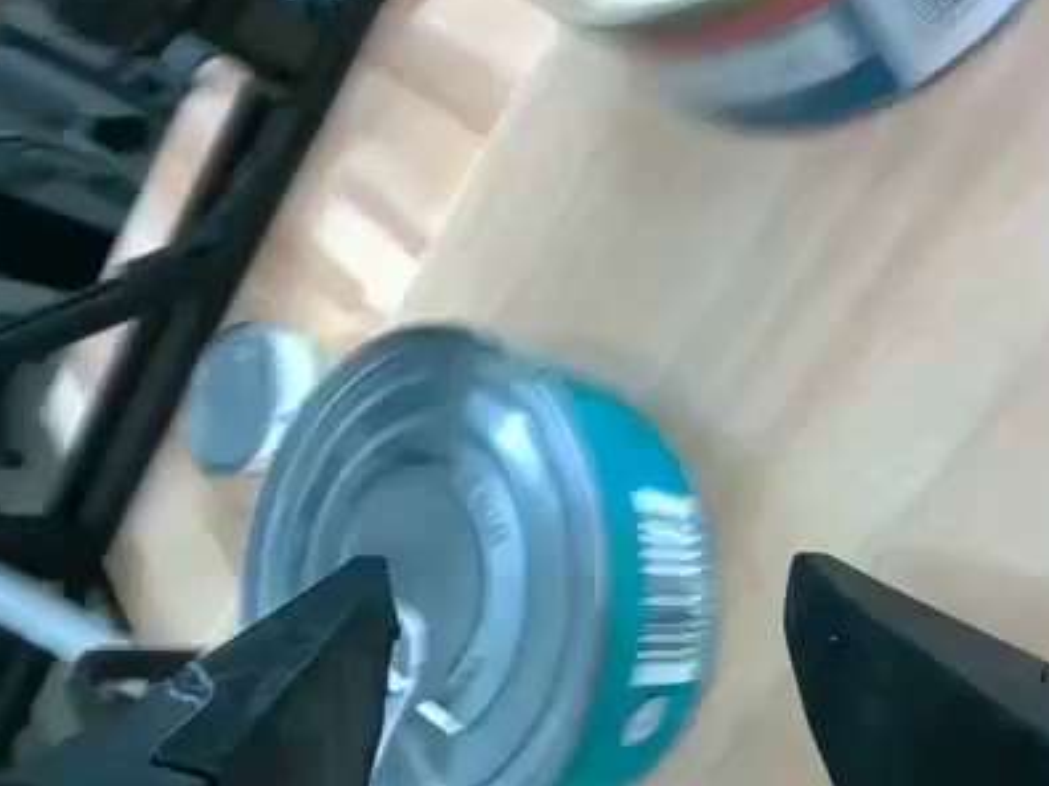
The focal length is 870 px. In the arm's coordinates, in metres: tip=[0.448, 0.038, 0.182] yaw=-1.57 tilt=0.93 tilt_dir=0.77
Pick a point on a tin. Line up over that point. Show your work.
Tin: pixel (468, 468)
Spot straight below the gripper: (750, 617)
Error right in the image ≈ -0.032 m
Error up in the image ≈ 0.024 m
Image right, in the arm's axes = (cos(yaw), sin(yaw)) = (cos(-1.57), sin(-1.57)) = (0.001, -1.000)
Image up, in the arm's axes = (-sin(yaw), cos(yaw)) = (1.000, 0.001)
Move = error right × image right + error up × image up = -0.032 × (0.001, -1.000) + 0.024 × (1.000, 0.001) = (0.024, 0.032) m
Goal = tip + move = (0.448, 0.038) + (0.024, 0.032) = (0.472, 0.070) m
Distance to move = √(0.024² + 0.032²) = 0.040 m
Lined up to begin with (within 0.02 m)? 0.040 ≥ 0.02, so no
